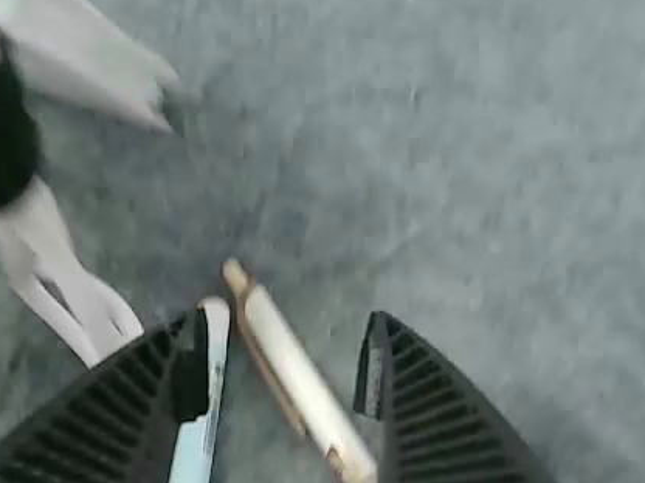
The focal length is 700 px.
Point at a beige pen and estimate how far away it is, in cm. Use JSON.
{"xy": [296, 389], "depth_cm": 21.4}
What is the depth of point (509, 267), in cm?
25.8
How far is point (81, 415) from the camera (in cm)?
9.5
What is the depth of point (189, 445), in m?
0.202
